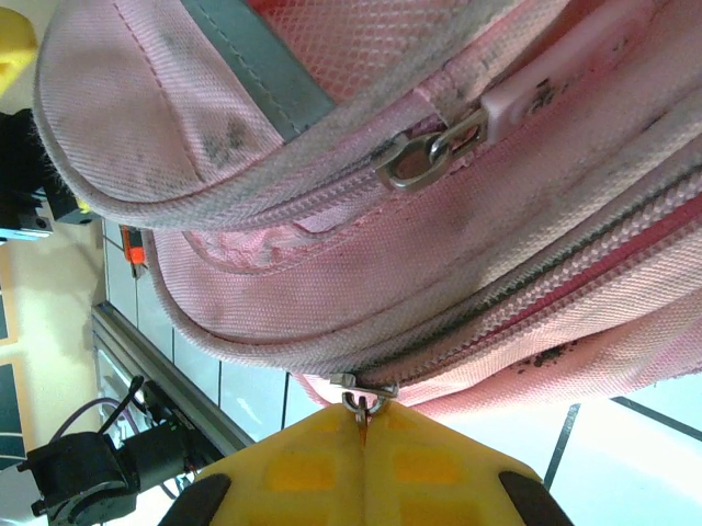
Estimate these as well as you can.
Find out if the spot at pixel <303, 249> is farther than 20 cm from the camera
No

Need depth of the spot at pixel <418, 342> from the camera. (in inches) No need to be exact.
3

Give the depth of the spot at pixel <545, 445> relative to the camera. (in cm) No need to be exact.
21

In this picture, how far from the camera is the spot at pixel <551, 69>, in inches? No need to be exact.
3

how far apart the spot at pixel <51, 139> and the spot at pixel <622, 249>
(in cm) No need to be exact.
12

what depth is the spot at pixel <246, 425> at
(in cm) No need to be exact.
41

